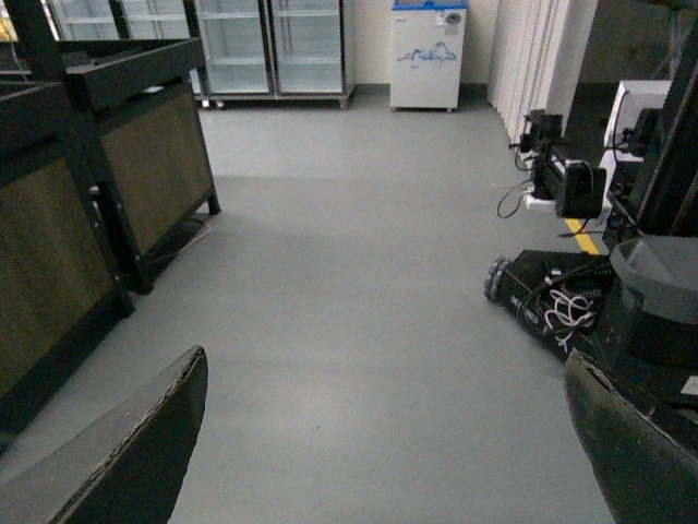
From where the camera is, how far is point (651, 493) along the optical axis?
0.07 metres

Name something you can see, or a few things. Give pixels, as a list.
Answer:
- white chest [428,56]

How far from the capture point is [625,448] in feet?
0.26

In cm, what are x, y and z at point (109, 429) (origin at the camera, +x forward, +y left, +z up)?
(7.2, 4.0, -2.7)

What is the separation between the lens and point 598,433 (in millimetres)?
87

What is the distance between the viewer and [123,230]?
1.34 metres

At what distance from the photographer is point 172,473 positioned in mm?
84

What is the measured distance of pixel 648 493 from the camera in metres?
0.07

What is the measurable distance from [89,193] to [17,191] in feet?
0.72

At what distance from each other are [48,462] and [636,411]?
0.320 feet

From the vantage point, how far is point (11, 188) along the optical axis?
1.00 meters

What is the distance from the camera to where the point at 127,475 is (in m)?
0.07

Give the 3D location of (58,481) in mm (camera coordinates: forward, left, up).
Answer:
(61, 42, -31)
